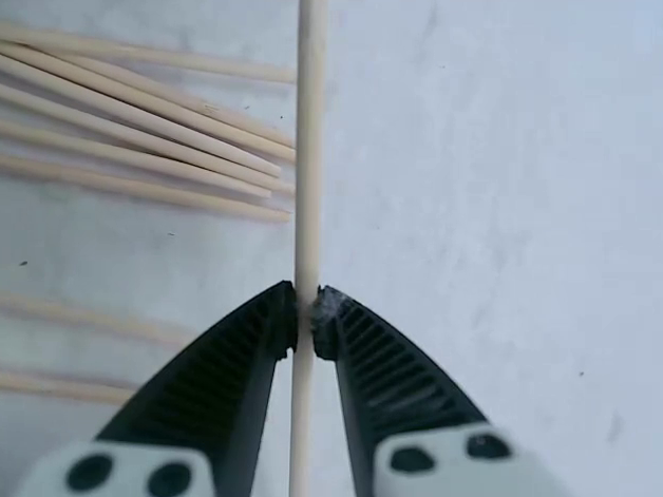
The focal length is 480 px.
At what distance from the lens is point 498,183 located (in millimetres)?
235

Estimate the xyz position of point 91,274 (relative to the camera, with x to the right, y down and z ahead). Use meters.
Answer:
(-0.090, 0.010, 0.180)

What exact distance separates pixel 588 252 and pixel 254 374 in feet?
0.67

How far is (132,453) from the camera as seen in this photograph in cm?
7.9

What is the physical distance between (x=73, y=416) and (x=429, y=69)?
21.0 centimetres

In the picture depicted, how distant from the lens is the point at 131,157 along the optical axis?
0.612 feet

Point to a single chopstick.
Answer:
[307, 120]

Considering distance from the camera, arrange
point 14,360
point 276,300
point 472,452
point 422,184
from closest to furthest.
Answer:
point 472,452
point 276,300
point 14,360
point 422,184

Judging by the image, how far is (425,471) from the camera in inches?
3.02

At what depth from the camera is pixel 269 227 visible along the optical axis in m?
0.20

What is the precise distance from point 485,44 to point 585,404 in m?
0.18

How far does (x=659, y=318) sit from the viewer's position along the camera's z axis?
0.25m

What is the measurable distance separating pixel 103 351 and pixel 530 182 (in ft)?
0.68

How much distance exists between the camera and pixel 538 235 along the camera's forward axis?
0.782 ft

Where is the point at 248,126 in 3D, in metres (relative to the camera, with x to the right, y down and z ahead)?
(-0.035, -0.052, 0.201)

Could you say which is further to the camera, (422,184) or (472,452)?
(422,184)

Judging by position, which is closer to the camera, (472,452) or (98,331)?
(472,452)

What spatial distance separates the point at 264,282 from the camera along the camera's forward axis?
0.20 meters
